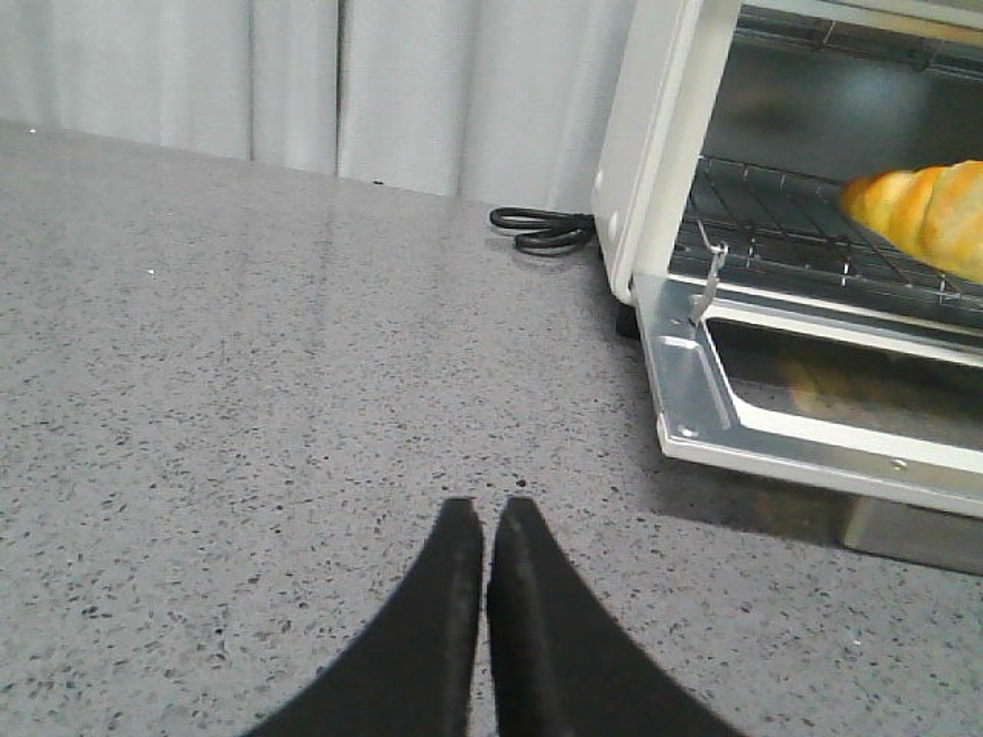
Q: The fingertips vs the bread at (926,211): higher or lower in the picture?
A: lower
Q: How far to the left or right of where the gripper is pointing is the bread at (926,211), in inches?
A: right by 8.3 inches
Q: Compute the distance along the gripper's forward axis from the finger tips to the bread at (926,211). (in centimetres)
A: 26.4 centimetres
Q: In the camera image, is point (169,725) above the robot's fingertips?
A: no
